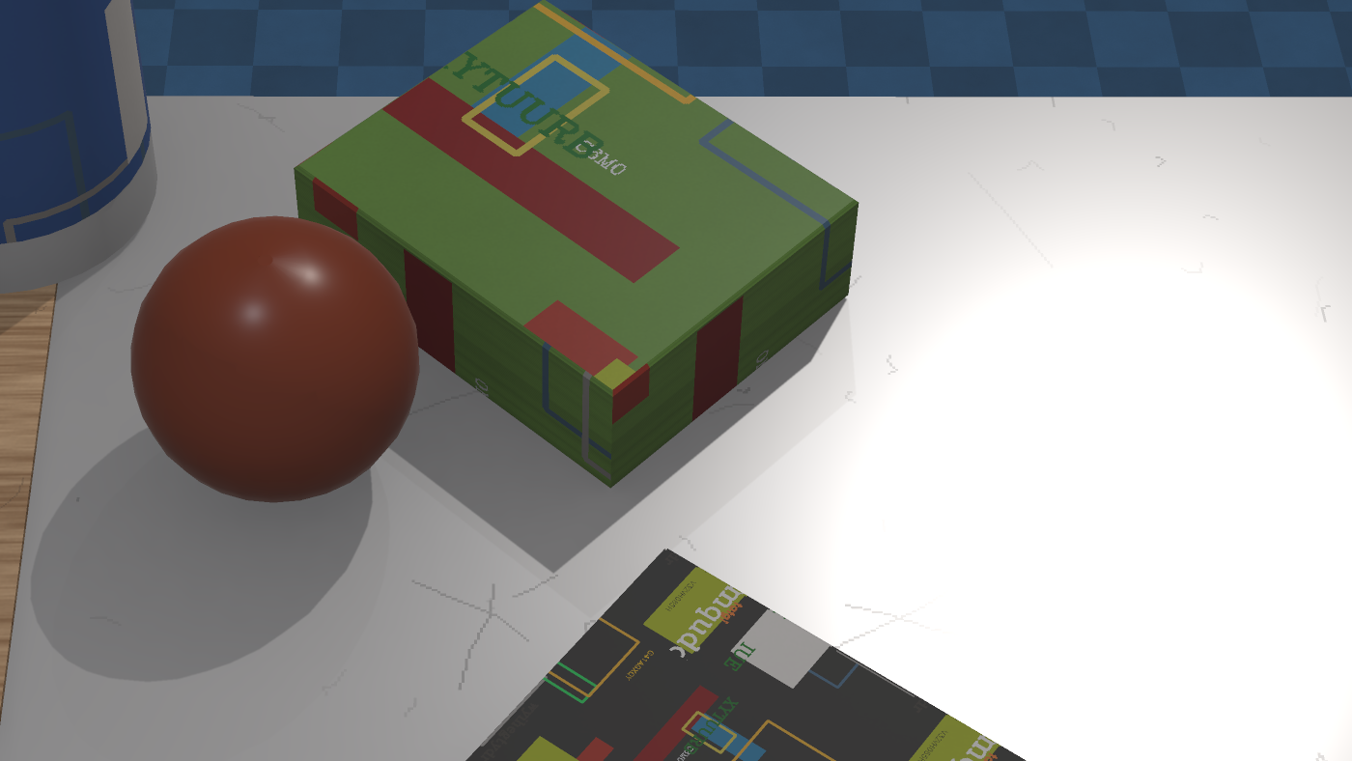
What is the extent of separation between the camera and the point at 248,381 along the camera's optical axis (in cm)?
53.9

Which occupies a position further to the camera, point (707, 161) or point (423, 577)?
point (707, 161)

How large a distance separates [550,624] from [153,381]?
90 millimetres

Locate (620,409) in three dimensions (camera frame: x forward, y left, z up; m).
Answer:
(0.568, 0.011, -0.006)

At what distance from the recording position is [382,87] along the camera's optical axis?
176.7 centimetres

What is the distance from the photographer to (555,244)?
23.15 inches

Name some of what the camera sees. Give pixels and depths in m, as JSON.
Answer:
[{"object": "box", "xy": [584, 236], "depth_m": 0.590}]

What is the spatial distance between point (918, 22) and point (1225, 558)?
1274mm

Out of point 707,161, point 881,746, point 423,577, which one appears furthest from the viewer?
point 707,161

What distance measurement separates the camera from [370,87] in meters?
1.766

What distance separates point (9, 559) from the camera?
0.565 metres

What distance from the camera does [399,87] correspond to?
176.7cm

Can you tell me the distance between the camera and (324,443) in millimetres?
547

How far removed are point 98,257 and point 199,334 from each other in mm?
86

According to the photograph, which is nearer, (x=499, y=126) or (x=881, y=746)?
(x=881, y=746)

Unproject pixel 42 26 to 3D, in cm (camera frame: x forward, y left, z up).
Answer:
(56.5, 12.5, 7.0)

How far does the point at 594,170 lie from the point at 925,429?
8.8 centimetres

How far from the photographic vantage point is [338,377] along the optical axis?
1.781ft
